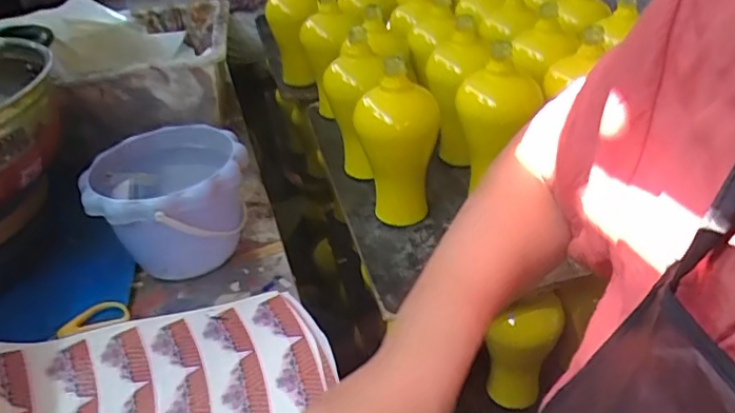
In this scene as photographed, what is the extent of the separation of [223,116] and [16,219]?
38.1cm

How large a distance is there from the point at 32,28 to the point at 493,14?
0.67m

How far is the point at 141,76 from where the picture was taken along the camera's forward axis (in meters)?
0.76

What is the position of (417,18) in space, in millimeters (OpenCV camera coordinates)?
(85, -319, 1017)

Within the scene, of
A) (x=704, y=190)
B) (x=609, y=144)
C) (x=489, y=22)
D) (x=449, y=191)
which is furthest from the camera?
(x=489, y=22)

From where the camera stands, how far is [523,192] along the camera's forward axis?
433mm

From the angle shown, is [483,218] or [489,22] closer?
[483,218]

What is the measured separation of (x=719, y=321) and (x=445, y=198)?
627mm

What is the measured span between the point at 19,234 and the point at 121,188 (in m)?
0.11

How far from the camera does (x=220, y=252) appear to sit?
0.61 meters

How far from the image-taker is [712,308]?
22.9 centimetres

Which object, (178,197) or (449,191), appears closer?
(178,197)

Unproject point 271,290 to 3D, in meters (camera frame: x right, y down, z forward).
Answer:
(-0.096, 0.083, 0.596)

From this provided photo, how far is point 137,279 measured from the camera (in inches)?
24.90

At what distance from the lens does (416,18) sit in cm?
102.4

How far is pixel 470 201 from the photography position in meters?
0.46

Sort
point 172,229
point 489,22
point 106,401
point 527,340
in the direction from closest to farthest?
point 106,401, point 172,229, point 527,340, point 489,22

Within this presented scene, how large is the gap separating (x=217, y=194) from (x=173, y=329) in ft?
0.43

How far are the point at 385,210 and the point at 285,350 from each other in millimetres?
327

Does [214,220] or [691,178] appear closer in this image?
[691,178]

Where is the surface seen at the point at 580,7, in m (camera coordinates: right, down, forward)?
(0.350, -0.326, 0.986)

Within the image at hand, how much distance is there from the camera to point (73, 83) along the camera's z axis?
0.76m

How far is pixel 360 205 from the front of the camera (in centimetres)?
85.5
